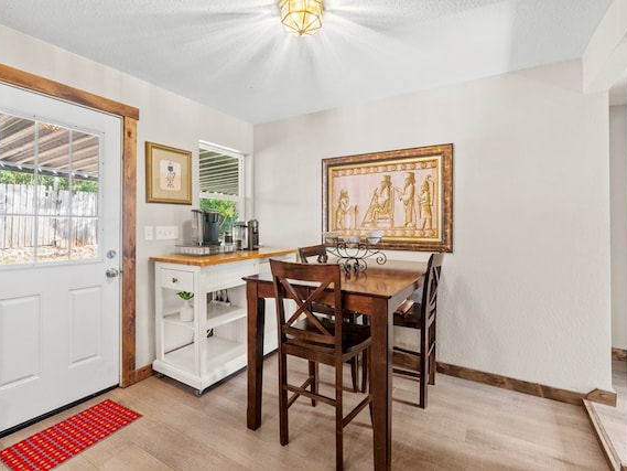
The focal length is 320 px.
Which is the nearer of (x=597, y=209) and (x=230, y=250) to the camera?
(x=597, y=209)

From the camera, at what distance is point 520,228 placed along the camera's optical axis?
7.78 ft

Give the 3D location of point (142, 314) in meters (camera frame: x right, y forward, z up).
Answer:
(-1.37, 2.52, -0.64)

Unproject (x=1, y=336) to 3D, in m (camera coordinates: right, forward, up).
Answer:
(-1.81, 1.80, -0.59)

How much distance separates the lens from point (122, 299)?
93.4 inches

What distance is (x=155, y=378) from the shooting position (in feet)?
8.25

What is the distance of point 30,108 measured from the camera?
1.92 meters

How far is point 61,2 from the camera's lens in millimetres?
1618

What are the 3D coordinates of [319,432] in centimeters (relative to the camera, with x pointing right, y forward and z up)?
(3, 189, -117)

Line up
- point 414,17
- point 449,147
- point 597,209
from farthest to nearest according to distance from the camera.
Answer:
1. point 449,147
2. point 597,209
3. point 414,17

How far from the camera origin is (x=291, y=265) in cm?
161

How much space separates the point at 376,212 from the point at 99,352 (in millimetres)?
2441

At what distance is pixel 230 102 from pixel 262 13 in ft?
4.33

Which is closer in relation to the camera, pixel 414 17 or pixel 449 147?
pixel 414 17

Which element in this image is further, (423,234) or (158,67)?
(423,234)

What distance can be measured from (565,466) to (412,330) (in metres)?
1.26

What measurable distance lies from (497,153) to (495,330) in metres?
1.34

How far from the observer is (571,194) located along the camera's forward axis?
87.5 inches

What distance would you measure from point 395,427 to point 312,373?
0.59 metres

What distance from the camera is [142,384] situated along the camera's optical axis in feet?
7.97

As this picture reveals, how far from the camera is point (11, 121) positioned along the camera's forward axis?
185cm

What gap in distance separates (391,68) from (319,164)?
3.70ft

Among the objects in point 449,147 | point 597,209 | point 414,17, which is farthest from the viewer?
point 449,147
